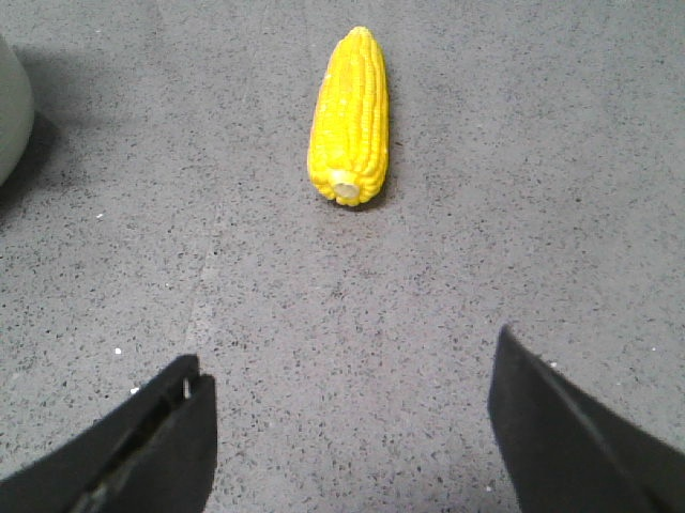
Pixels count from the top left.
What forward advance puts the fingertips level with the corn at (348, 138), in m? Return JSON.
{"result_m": 0.232}
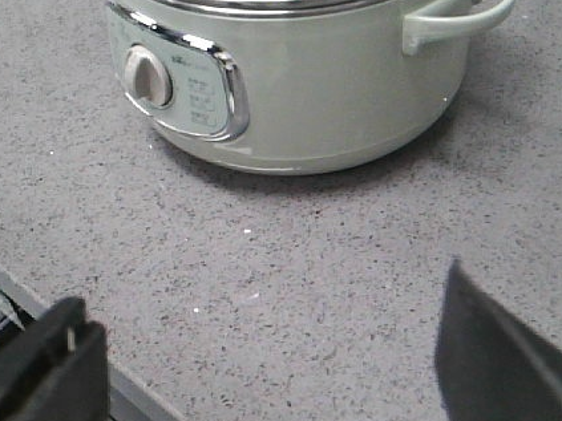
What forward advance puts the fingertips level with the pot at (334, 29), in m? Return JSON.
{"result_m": 0.248}
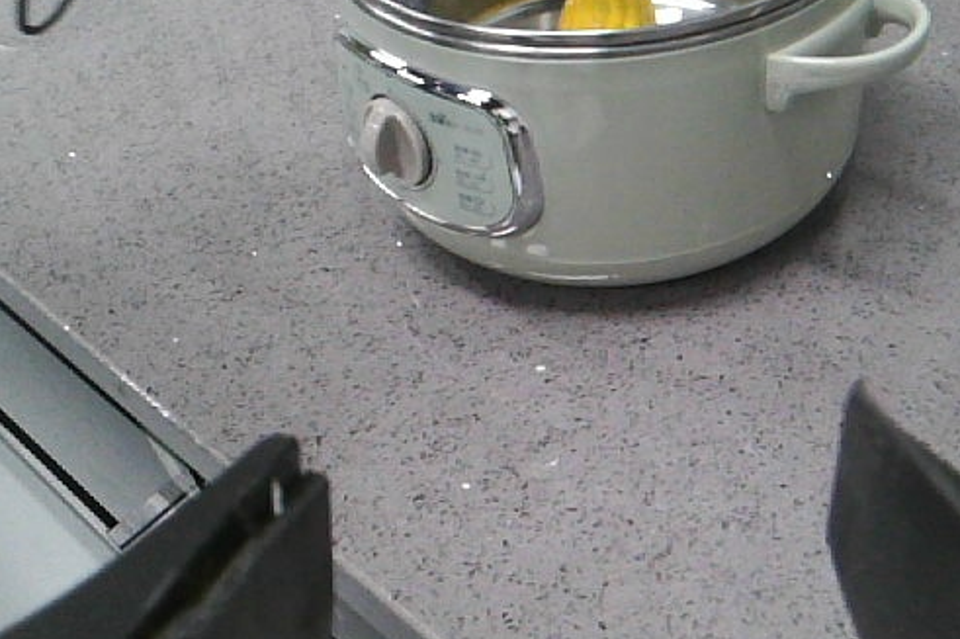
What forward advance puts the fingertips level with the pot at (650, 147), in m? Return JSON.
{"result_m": 0.257}
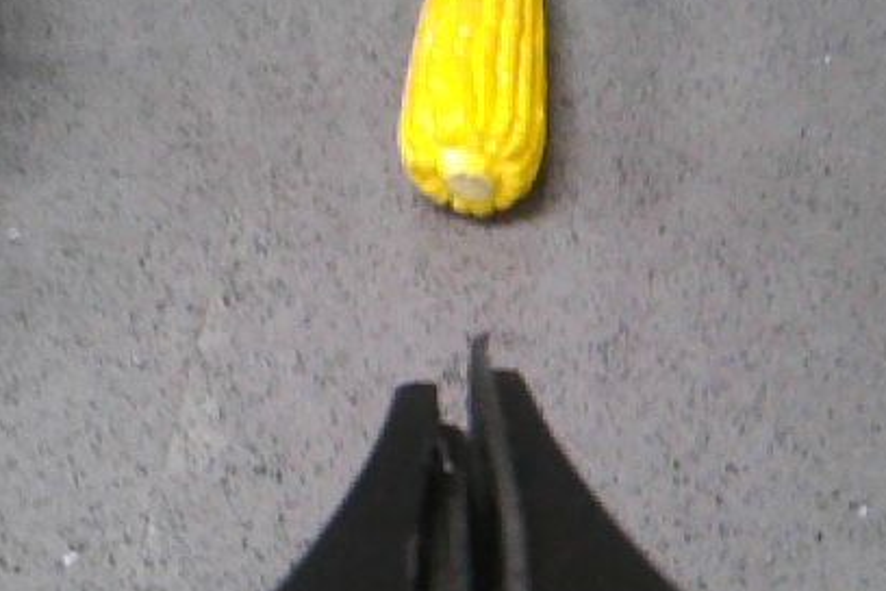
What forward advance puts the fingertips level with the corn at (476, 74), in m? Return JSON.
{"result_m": 0.261}
